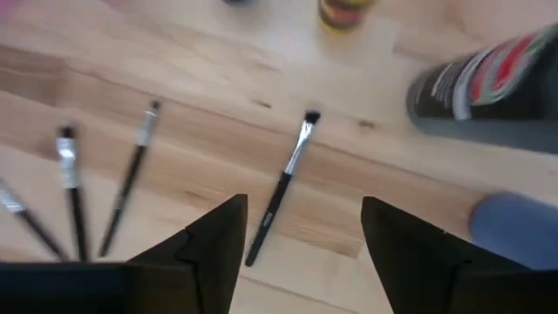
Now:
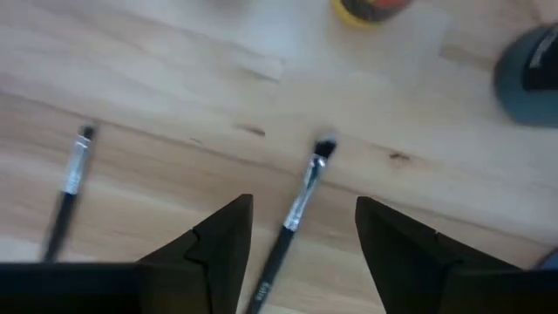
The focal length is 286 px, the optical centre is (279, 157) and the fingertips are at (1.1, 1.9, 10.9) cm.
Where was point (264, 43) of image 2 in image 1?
[273, 46]
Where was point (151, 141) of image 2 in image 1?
[195, 112]
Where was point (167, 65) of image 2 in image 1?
[207, 61]
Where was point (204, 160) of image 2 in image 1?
[231, 125]
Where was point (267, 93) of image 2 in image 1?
[274, 79]
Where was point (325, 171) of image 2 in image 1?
[313, 134]
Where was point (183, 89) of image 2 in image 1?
[217, 76]
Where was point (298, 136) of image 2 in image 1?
[294, 108]
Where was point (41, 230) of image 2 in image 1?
[120, 173]
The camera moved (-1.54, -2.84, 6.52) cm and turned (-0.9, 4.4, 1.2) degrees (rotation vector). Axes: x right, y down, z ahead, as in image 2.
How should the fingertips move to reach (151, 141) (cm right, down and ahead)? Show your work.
In image 1: (195, 112)
Lens distortion: small
Corrected for the turn = (195, 112) rotated by (0.9, -4.4, -1.2) degrees = (169, 108)
Disparity in y = 108 - 141 = -33 px
Pixels from centre = 108 - 157 = -49 px
Depth = (focal length * move down - pixels from centre * move ahead) / disparity = (286 * (-2.84) - (-49) * 6.52) / (-33) = (-812.24 - (-319.48)) / (-33) = -492.76 / (-33) = 14.9 cm
Right of the camera = (x - centre x) * depth / focal length = (151 - 279) * 14.9 / 286 = -6.7 cm
Down from the camera = (y - centre y) * depth / focal length = (141 - 157) * 14.9 / 286 = -0.8 cm
From the fingertips = (right, down, depth) - fingertips = (-6.7, -0.8, 14.9) - (1.1, 1.9, 10.9) = (-7.8, -2.7, 4.0) cm
Would closing now pinch that exact spot? no
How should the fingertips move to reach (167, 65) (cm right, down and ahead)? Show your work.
In image 1: (207, 61)
Lens distortion: small, but the shift is too small to rely on once the turn is undone
Depth by eye ~ 14.0 cm
Right of the camera = (x - centre x) * depth / focal length = (167 - 279) * 14.0 / 286 = -5.5 cm
Down from the camera = (y - centre y) * depth / focal length = (65 - 157) * 14.0 / 286 = -4.5 cm
From the fingertips = (right, down, depth) - fingertips = (-5.5, -4.5, 14.0) - (1.1, 1.9, 10.9) = (-6.6, -6.4, 3.1) cm
Would closing now pinch that exact spot? no
